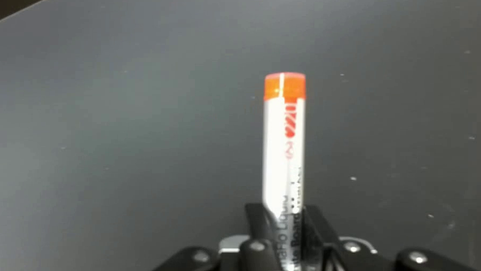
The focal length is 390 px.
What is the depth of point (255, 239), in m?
0.132
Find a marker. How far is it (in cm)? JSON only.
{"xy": [284, 83], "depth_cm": 16.6}
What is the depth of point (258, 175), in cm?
24.7
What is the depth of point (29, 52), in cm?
23.5
